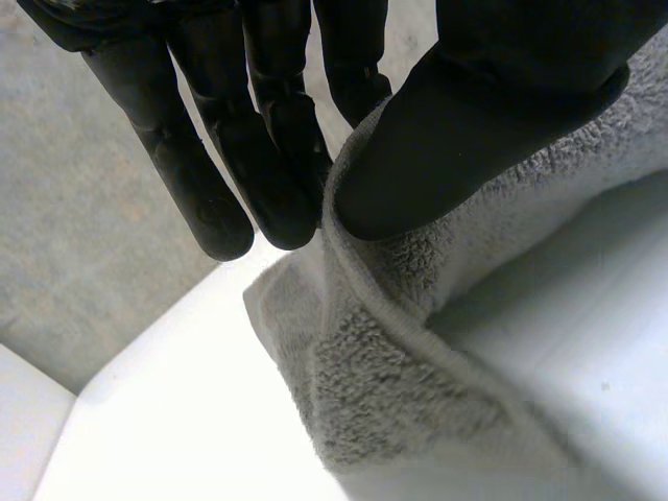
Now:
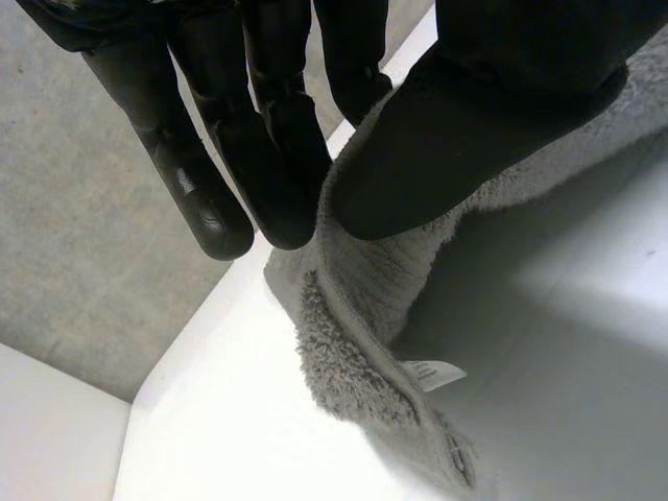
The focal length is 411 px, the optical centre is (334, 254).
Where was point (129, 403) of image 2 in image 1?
[75, 394]
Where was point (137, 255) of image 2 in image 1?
[116, 246]
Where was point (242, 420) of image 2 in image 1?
[185, 450]
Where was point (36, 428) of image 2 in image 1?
out of view
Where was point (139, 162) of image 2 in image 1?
[138, 155]
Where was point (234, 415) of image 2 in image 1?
[177, 442]
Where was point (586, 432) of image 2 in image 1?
out of view
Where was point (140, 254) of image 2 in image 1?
[120, 246]
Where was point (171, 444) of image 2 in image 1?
[108, 454]
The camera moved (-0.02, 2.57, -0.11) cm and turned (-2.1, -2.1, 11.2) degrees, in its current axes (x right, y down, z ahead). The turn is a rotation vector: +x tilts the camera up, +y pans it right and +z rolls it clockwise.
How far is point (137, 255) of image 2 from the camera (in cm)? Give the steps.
Match in image 1: (116, 246)
Lens distortion: small
Without the rotation = (116, 246) rotated by (2.1, 2.1, -11.2) degrees = (136, 272)
Shift in y = 272 - 255 = 17 px
Pixels from centre = 272 - 254 = 18 px
Depth = (focal length × move down - pixels from centre × move ahead) / shift = (411 × 2.57 - 18 × (-0.11)) / 17 = (1056.27 - (-1.98)) / 17 = 1058.25 / 17 = 62.2 cm
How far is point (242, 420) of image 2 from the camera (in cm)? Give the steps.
Match in image 1: (185, 450)
Lens distortion: small
Without the rotation = (185, 450) rotated by (2.1, 2.1, -11.2) degrees = (242, 453)
Shift in y = 453 - 420 = 33 px
Pixels from centre = 453 - 254 = 199 px
Depth = (focal length × move down - pixels from centre × move ahead) / shift = (411 × 2.57 - 199 × (-0.11)) / 33 = (1056.27 - (-21.89)) / 33 = 1078.16 / 33 = 32.7 cm
